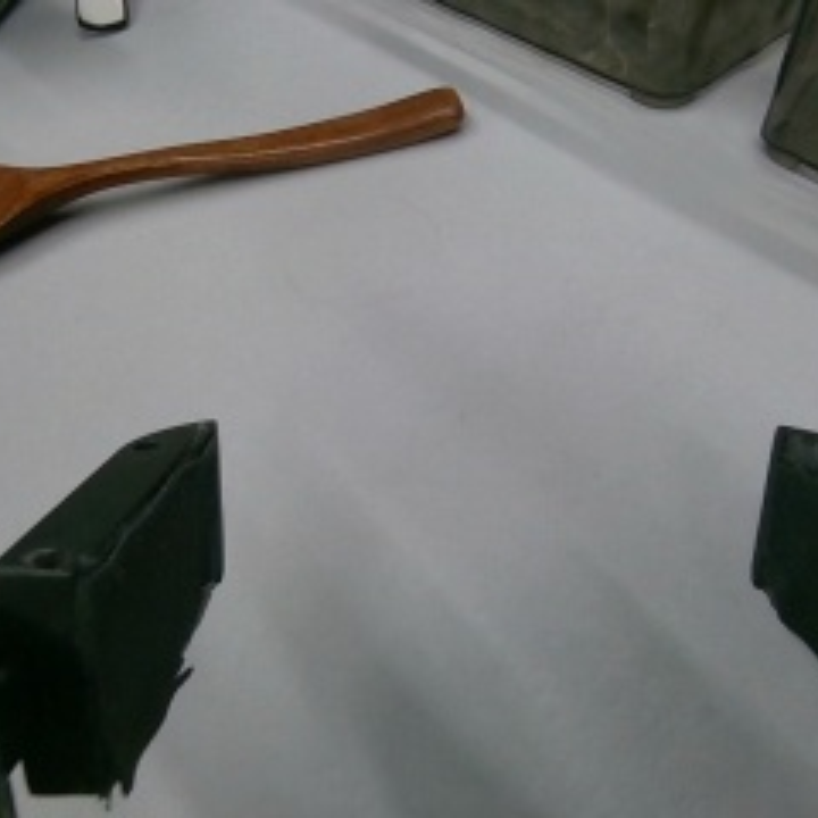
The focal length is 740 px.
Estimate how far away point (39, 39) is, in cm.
26.8
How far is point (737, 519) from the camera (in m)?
0.13
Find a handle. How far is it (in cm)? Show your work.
Pixel: (417, 117)
Opposite edges: (41, 195), (462, 109)
Size in pixels = √((462 - 41)² + (195 - 109)²) = 430 px
Real size ≈ 11.3 cm
Depth = focal length · real size / size in pixels = 740 · 11.3 / 430 = 19.4 cm
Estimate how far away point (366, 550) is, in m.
0.13
